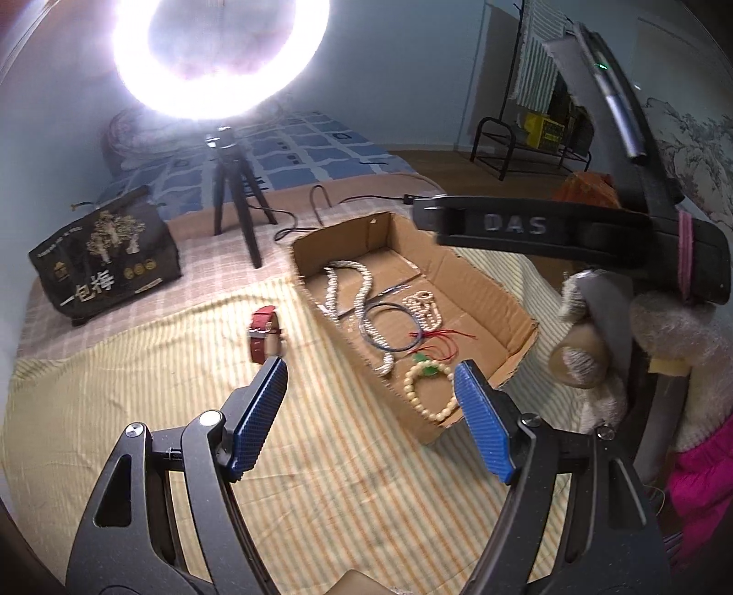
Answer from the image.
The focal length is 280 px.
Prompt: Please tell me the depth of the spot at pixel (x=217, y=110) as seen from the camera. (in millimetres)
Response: About 254 millimetres

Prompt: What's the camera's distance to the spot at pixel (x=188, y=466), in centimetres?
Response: About 5.1 centimetres

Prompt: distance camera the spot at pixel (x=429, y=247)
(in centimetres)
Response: About 36.0 centimetres

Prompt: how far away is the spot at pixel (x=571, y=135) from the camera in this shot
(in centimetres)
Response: About 169.6 centimetres

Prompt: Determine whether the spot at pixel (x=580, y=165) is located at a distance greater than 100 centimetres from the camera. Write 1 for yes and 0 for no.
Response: 1

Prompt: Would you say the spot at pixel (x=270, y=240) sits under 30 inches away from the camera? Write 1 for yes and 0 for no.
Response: 1

